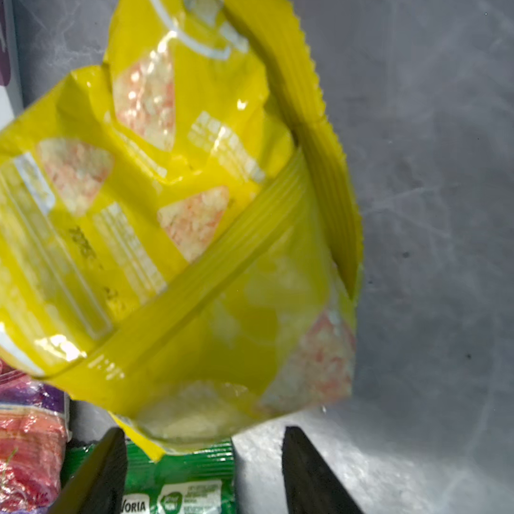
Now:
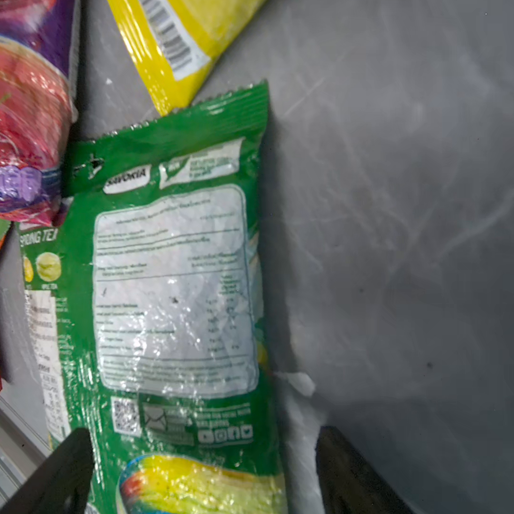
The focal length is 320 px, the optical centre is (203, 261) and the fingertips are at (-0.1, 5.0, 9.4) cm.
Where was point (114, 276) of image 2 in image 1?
out of view
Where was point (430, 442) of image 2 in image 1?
out of view
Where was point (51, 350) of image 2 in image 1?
out of view
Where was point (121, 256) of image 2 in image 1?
out of view
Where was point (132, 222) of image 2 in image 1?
out of view
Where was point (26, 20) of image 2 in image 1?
[29, 385]
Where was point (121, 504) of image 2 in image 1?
out of view
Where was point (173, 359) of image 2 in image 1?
out of view
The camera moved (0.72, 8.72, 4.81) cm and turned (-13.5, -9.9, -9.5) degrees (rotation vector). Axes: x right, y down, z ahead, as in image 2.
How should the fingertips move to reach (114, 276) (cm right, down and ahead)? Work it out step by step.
Match in image 1: out of view, so can't triangulate
Depth by eye ≈ 11.5 cm
Right of the camera = (x - centre x) · depth / focal length = (114 - 203) · 11.5 / 320 = -3.2 cm
Down from the camera = (y - centre y) · depth / focal length = (276 - 261) · 11.5 / 320 = 0.5 cm
From the fingertips = (right, down, depth) - fingertips = (-3.2, 0.5, 11.5) - (-0.1, 5.0, 9.4) = (-3.1, -4.5, 2.1) cm
Would the fingertips close on that exact spot? no
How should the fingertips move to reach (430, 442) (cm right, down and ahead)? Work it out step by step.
Match in image 1: out of view, so can't triangulate
Depth by eye ≈ 8.6 cm
Right of the camera ≈ 6.1 cm
Down from the camera ≈ 4.6 cm
From the fingertips = (right, down, depth) - fingertips = (6.1, 4.6, 8.6) - (-0.1, 5.0, 9.4) = (6.2, -0.4, -0.8) cm
Would the fingertips close on that exact spot? no
